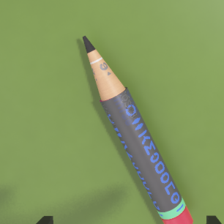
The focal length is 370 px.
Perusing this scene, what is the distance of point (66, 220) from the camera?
0.258 metres

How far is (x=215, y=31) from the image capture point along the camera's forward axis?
211mm

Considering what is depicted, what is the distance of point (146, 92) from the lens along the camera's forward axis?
0.226 meters

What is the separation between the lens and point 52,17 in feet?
0.715

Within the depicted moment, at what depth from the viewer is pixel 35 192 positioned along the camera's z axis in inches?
9.97

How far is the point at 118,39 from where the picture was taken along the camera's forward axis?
21.8 cm

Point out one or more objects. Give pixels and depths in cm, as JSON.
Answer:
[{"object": "marker", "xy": [139, 145], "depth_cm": 21.7}]
